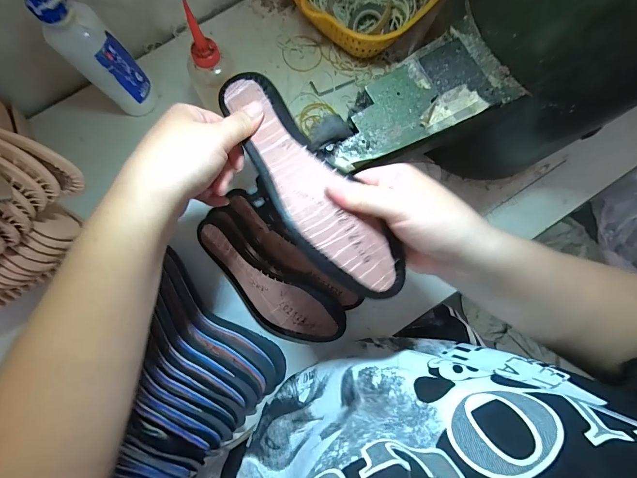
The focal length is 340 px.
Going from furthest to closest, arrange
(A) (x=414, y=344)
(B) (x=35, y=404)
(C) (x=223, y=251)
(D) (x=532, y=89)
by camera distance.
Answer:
(C) (x=223, y=251) → (A) (x=414, y=344) → (D) (x=532, y=89) → (B) (x=35, y=404)

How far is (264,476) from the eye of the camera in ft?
0.82

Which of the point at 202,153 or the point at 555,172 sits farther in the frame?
the point at 555,172

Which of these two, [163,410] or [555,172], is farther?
[555,172]

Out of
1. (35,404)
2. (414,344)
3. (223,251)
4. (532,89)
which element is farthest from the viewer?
(223,251)

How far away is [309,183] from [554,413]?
0.691 feet

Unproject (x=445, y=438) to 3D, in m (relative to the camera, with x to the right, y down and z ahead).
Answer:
(0.075, 0.119, 0.199)

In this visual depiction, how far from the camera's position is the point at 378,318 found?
1.463 ft

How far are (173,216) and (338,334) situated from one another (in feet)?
0.90

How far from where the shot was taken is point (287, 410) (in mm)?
325

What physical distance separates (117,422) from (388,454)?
0.18 metres

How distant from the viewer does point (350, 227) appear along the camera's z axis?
0.26 m

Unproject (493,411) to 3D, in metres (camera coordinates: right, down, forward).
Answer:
(0.104, 0.102, 0.199)

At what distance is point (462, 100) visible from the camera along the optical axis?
0.29 meters

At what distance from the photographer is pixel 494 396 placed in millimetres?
208

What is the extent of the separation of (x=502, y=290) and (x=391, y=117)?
16.7 centimetres

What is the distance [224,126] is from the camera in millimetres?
250

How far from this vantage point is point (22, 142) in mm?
285

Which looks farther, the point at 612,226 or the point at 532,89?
the point at 612,226

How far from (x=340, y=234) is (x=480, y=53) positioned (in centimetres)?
20.9

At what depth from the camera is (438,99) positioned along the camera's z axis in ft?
0.96

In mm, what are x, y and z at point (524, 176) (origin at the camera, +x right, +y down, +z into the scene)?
(296, -89, 480)

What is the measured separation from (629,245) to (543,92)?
122.5cm
